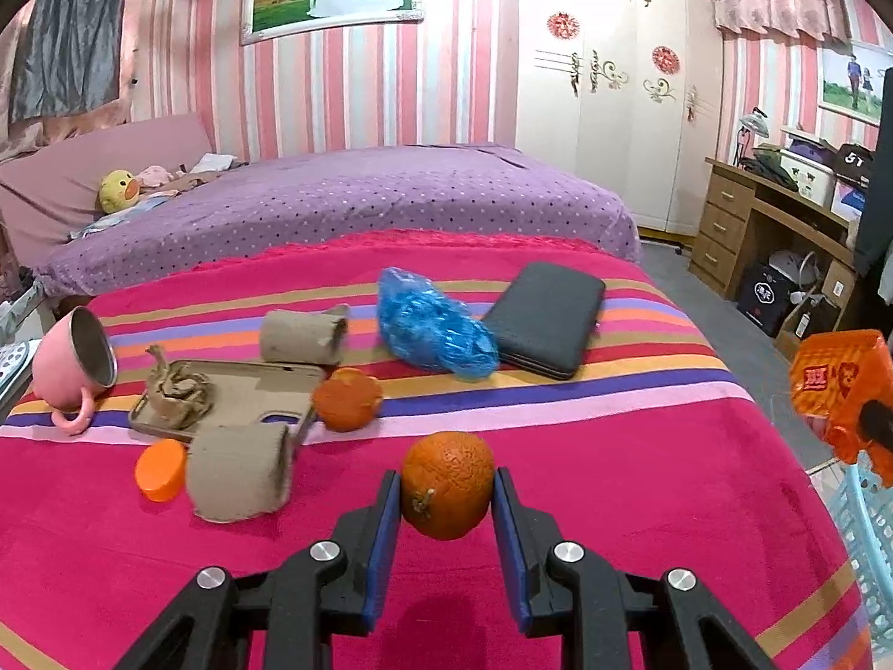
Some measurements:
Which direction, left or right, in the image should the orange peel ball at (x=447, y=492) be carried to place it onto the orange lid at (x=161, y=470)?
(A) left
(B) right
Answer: A
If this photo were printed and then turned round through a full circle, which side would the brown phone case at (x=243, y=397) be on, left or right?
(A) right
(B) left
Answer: B
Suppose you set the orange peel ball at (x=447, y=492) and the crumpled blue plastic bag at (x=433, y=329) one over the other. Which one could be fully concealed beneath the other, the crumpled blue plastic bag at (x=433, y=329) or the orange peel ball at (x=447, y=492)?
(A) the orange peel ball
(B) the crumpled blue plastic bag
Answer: A
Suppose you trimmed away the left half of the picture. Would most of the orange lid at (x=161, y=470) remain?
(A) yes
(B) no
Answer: B
